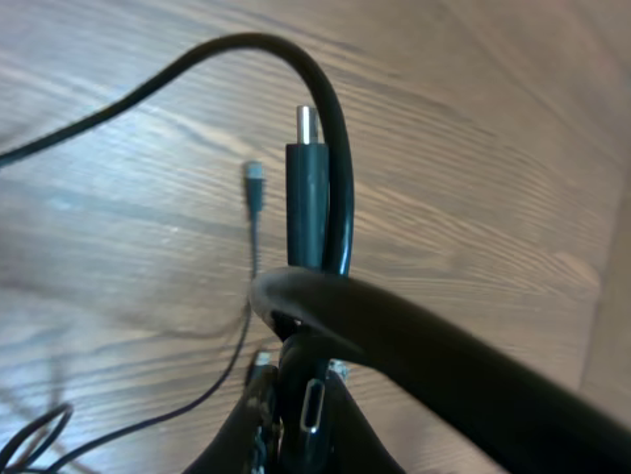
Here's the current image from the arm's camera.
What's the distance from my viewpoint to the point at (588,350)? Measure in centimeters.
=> The depth is 88.7 cm.
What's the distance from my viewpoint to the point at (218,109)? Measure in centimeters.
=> The depth is 33.4 cm.
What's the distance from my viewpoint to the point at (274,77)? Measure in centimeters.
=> The depth is 35.9 cm.
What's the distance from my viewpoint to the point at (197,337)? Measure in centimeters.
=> The depth is 34.9 cm.
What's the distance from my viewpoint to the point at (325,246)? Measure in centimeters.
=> The depth is 8.9 cm.
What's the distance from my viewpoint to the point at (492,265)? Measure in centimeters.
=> The depth is 61.6 cm.
